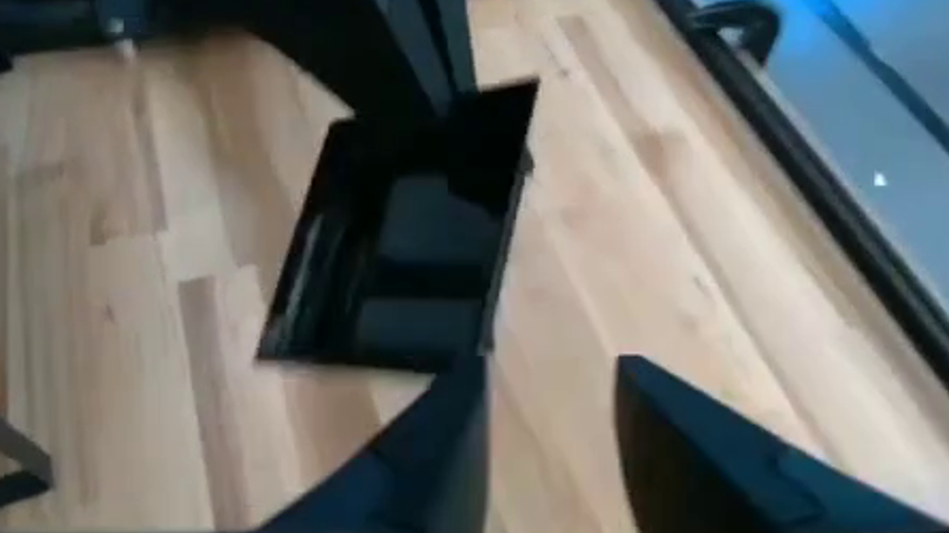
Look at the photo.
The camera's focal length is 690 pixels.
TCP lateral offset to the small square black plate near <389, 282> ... Left 0.032 m.
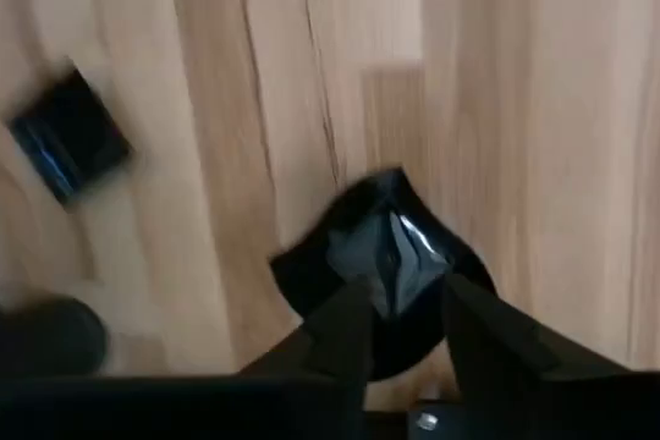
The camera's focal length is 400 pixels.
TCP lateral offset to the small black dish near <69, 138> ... Left 0.185 m.
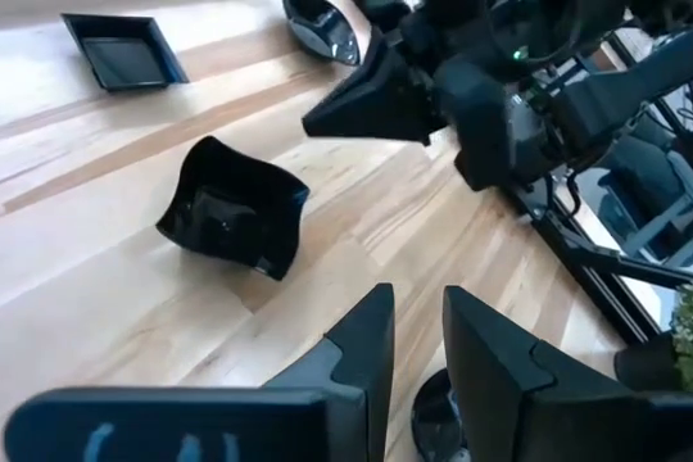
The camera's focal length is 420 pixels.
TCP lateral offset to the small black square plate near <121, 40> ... Left 0.214 m.
